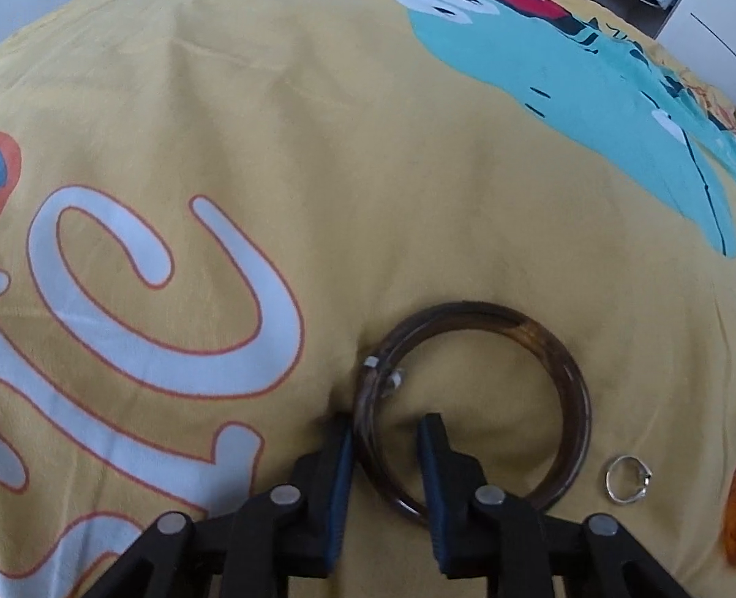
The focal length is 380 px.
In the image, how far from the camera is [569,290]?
0.410ft

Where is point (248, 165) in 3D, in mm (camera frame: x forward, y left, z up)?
(121, 41, 47)

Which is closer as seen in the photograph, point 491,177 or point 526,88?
point 491,177

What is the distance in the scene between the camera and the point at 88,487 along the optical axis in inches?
2.66

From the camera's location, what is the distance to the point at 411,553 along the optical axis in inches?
3.16

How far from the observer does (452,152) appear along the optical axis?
14.6 cm

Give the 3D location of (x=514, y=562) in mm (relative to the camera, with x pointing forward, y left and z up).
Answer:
(52, -26, -47)

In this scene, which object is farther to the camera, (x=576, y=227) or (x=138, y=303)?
(x=576, y=227)

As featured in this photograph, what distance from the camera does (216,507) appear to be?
0.076 metres

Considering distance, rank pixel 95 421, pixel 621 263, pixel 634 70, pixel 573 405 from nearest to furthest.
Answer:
pixel 95 421 < pixel 573 405 < pixel 621 263 < pixel 634 70

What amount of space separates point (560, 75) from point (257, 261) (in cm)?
26.7

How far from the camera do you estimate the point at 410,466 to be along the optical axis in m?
0.096

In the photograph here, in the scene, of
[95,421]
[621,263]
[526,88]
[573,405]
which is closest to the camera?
[95,421]

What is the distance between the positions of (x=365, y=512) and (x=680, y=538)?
0.425ft

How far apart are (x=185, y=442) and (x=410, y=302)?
74 mm

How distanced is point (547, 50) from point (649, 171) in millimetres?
153

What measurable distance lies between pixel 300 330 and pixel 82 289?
7.0cm

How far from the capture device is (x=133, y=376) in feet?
0.275

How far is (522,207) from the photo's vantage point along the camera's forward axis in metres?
0.139

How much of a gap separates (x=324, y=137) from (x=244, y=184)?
3.9cm

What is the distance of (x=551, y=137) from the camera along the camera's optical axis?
0.169m

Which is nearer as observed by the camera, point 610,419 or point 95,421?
point 95,421

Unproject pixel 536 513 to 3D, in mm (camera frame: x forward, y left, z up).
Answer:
(65, -35, -45)
